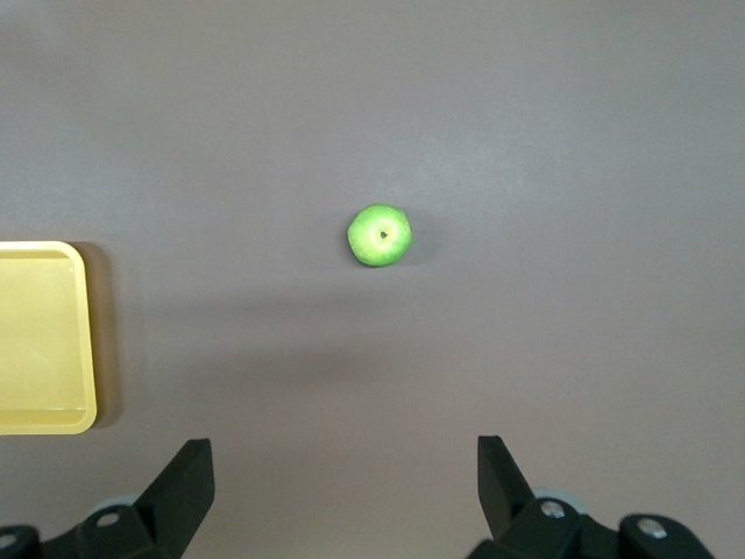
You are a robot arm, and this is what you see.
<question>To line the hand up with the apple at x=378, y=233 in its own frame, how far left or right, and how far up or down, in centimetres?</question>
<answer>Move the gripper 1.8 centimetres right and 7.3 centimetres up.</answer>
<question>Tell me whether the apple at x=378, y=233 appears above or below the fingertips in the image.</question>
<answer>In the image, the apple at x=378, y=233 is above the fingertips.</answer>
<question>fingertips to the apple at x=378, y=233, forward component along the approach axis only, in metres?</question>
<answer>Close to 0.379 metres.</answer>
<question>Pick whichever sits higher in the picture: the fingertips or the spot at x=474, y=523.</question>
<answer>In the picture, the fingertips appear higher than the spot at x=474, y=523.</answer>
